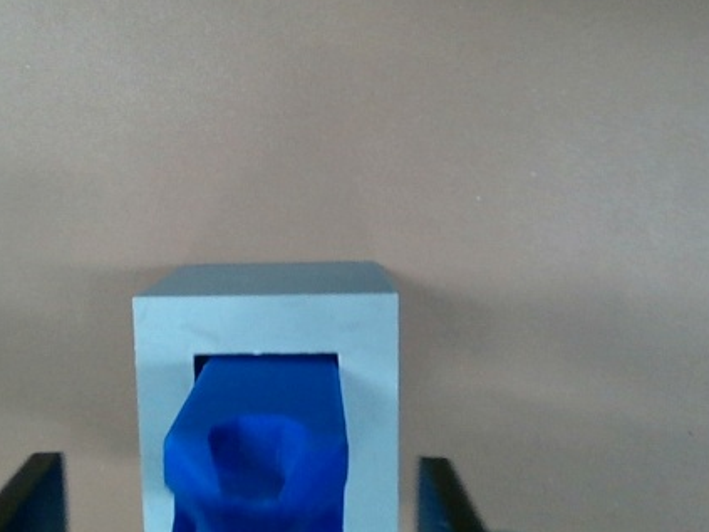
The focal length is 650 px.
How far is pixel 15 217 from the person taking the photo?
27.9 cm

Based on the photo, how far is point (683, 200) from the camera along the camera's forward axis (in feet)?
0.999

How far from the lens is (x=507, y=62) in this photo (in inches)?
11.39

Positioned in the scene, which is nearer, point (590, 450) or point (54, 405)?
point (54, 405)

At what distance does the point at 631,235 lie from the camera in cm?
30.5

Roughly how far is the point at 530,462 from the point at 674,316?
94 millimetres

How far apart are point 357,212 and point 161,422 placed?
12.7cm

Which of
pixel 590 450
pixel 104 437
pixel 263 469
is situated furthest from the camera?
pixel 590 450

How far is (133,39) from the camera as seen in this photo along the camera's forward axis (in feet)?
0.897

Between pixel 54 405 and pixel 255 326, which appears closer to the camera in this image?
pixel 255 326

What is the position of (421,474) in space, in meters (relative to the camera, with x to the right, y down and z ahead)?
(0.014, 0.044, 0.140)

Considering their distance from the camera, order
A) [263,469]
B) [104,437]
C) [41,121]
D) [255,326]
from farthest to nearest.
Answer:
[104,437], [41,121], [255,326], [263,469]

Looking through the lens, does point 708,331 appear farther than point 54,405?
Yes

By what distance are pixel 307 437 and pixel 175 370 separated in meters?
0.067

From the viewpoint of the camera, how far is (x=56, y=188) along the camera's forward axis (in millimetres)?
279

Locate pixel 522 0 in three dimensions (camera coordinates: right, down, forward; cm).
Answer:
(7.3, -11.7, 28.6)

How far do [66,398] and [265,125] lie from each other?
0.515ft

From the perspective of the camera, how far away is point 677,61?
296 mm

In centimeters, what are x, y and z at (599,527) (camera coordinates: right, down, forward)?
(11.5, 12.3, 32.2)

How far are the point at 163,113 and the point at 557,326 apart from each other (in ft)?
0.667

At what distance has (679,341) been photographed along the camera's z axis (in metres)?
0.313

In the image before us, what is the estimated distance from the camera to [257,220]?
0.289 m

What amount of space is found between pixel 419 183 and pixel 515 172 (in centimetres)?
4.3
